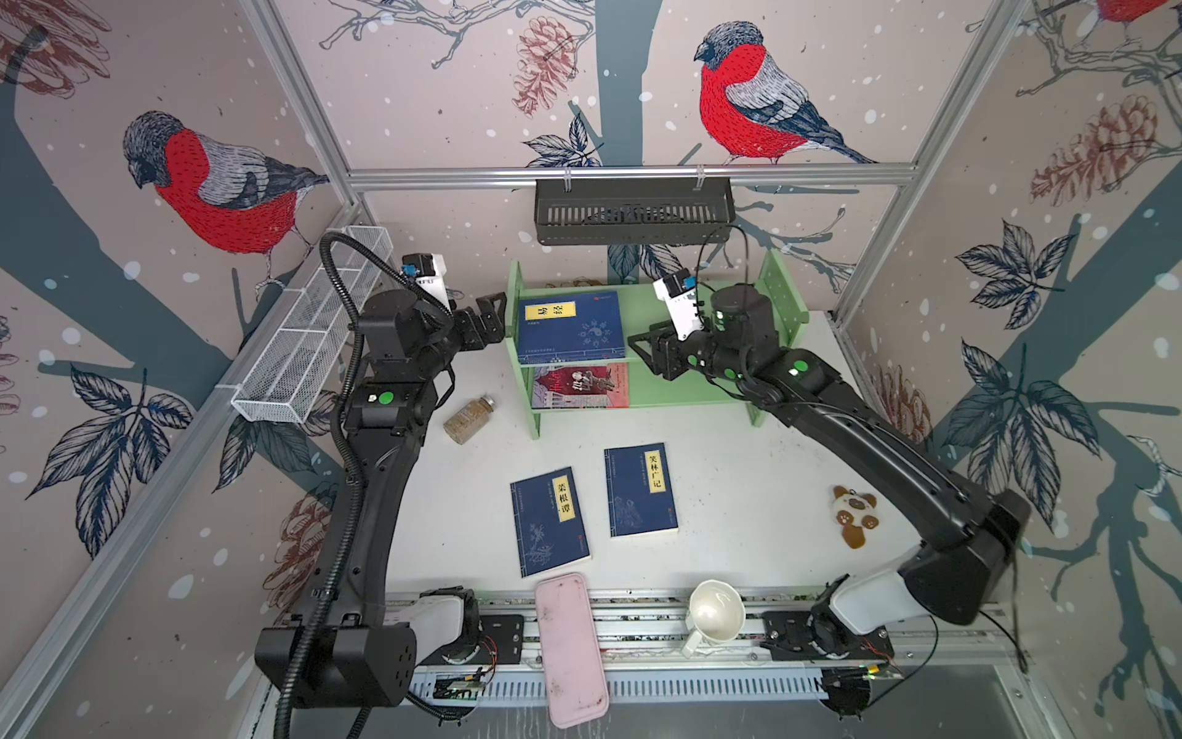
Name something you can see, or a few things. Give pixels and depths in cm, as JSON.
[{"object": "red pink Hamlet book", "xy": [566, 386], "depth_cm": 92.5}, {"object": "glass spice jar", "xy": [460, 426], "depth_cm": 95.9}, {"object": "pink pencil case", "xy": [569, 631], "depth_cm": 73.1}, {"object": "white ceramic mug", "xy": [716, 611], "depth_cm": 75.8}]
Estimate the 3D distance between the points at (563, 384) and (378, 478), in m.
0.505
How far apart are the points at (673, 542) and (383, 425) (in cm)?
59.4
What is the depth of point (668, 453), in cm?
96.3
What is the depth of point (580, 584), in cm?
77.7
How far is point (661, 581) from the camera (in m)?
0.806
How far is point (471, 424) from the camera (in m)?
0.969
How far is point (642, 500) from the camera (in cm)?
88.5
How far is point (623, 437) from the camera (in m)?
0.991
